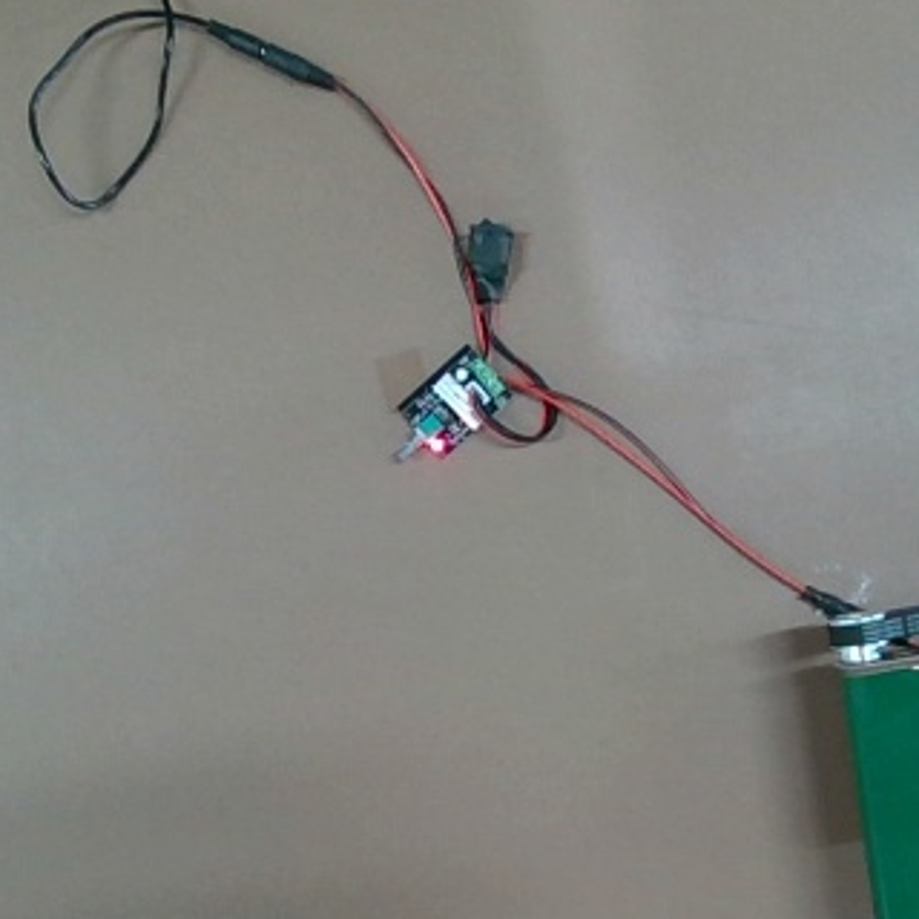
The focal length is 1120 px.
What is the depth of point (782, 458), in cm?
57.3
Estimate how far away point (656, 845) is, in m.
0.590
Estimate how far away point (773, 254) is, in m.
0.564
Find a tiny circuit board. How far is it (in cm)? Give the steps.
Location: (446, 409)
Opposite edges: (399, 451), (491, 369)
Size in pixels = √((491 - 399)² + (451 - 369)²) = 123 px
Actual size ≈ 6.3 cm
Depth = focal length · actual size / size in pixels = 1120 · 6.3 / 123 = 57.4 cm
